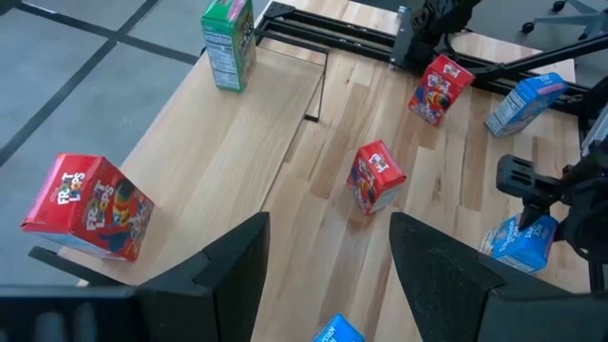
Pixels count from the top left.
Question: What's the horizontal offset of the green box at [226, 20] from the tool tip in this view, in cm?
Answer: Left by 11 centimetres.

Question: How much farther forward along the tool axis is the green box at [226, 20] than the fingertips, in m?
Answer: 0.31 metres.

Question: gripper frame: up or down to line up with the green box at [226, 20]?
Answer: Up.

